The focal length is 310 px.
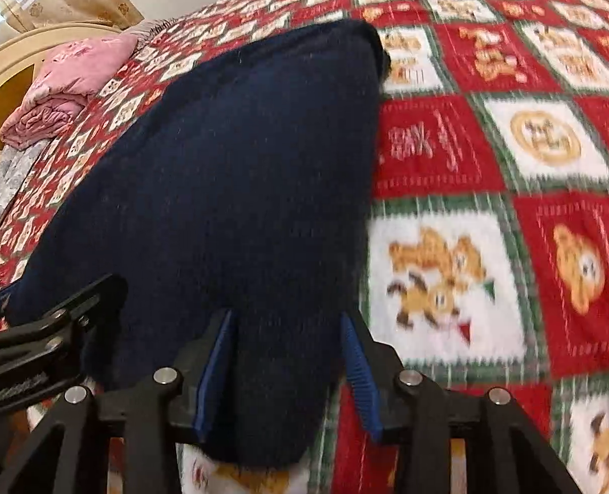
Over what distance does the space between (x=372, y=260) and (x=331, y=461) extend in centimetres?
9.9

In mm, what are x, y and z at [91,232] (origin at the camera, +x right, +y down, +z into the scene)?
(-135, -9, 164)

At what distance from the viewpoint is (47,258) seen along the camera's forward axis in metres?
0.157

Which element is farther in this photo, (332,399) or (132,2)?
(132,2)

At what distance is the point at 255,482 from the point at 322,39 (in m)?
0.267

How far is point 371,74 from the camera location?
16.5 centimetres

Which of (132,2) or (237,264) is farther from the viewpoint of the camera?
(132,2)

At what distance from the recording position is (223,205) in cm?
13.6

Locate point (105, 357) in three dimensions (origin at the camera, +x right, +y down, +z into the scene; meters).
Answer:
(-0.105, 0.060, 0.134)

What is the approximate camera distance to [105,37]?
903 mm

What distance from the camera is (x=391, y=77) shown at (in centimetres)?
23.0

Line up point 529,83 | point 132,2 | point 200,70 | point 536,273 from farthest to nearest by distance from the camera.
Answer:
point 132,2, point 200,70, point 529,83, point 536,273

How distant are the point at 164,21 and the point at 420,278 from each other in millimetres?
1660

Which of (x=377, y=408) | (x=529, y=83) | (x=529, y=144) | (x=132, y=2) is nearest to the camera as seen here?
(x=377, y=408)

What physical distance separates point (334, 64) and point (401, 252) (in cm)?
11.5

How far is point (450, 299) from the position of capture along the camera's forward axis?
0.130 meters

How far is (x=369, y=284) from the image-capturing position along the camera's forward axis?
0.148m

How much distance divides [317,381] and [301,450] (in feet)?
0.103

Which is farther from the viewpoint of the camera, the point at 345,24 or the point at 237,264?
the point at 345,24

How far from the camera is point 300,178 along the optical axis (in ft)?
0.444

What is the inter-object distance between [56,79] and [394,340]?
1.207 metres

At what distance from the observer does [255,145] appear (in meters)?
0.146

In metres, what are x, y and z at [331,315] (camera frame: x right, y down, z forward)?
(0.011, 0.027, 0.121)
